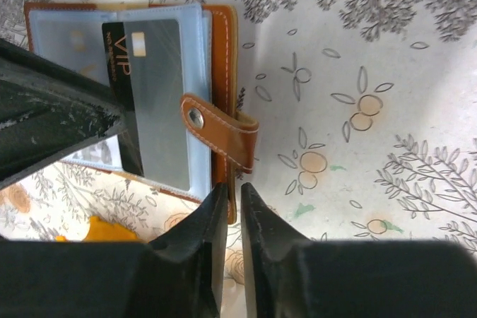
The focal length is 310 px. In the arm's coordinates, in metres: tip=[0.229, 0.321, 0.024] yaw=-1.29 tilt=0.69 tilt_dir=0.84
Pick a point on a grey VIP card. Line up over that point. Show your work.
Grey VIP card: pixel (152, 34)
Spot straight below the gripper: (248, 176)
Error right in the picture ~ -0.040 m
Error up in the picture ~ 0.072 m
Picture right, in the arm's axes = (cos(yaw), sin(yaw)) = (cos(-1.29), sin(-1.29)) = (0.277, -0.961)
Picture up, in the arm's axes = (-sin(yaw), cos(yaw)) = (0.961, 0.277)
Move = error right * picture right + error up * picture up = -0.040 * (0.277, -0.961) + 0.072 * (0.961, 0.277) = (0.058, 0.058) m
Target = tip + move = (0.229, 0.321) + (0.058, 0.058) = (0.287, 0.379) m
Distance to move = sqrt(0.058**2 + 0.058**2) = 0.082 m
Lined up to begin with (within 0.02 m)? 0.082 >= 0.02, so no
